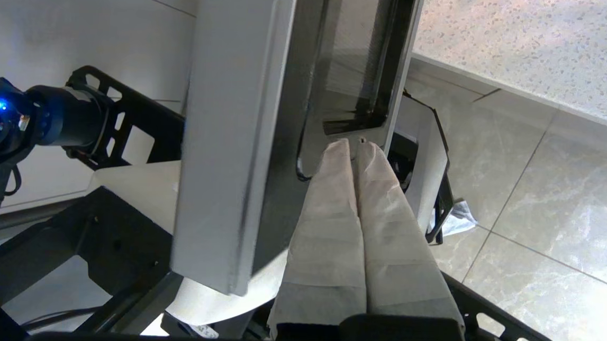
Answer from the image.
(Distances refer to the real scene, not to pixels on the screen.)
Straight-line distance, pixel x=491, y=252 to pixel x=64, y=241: 110 cm.
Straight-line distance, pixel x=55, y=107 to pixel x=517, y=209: 111 cm.
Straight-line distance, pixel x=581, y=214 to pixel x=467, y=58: 88 cm.
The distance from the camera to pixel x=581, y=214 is 90 cm.
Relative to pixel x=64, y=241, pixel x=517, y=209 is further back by 73 cm.
